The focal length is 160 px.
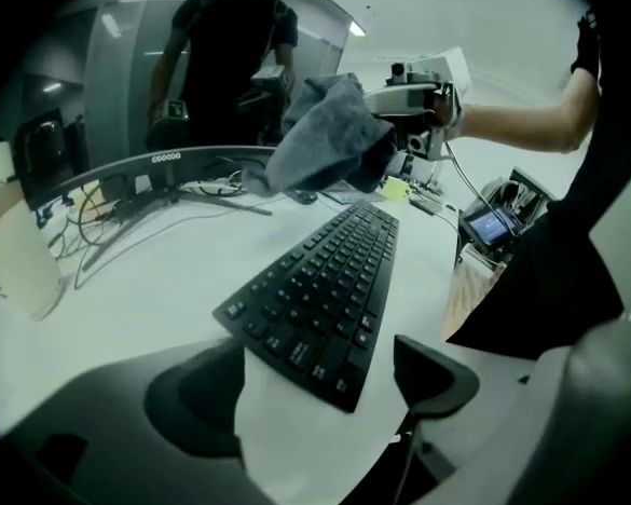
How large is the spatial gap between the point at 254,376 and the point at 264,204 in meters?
0.329

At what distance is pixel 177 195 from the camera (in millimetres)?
268

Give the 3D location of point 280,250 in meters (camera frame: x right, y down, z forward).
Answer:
(-0.051, -0.003, 0.235)

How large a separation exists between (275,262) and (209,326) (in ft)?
0.294

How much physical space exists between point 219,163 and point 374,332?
527 mm

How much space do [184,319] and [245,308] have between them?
72 millimetres

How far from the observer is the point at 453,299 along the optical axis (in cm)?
138.2

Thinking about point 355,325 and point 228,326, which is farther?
point 355,325

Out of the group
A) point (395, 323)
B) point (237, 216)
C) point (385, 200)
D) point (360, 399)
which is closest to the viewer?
point (360, 399)

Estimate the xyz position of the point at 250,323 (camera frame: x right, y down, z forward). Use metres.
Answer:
(-0.049, 0.053, 0.113)

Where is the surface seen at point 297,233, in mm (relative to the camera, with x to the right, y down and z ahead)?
(-32, -33, 280)

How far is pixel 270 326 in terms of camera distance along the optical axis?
4.55 inches

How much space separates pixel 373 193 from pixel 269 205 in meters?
0.463

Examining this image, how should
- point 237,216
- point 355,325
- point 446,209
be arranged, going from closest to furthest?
1. point 355,325
2. point 237,216
3. point 446,209

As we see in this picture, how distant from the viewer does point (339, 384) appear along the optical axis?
0.094m

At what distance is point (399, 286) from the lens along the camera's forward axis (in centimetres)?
21.8

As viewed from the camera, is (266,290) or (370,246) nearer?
(266,290)

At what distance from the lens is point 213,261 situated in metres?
0.190

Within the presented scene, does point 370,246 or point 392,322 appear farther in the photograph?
point 370,246

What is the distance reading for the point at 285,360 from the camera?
0.100 m

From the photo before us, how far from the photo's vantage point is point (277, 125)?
0.900 ft

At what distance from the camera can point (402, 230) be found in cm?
39.8

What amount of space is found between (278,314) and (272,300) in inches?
0.57
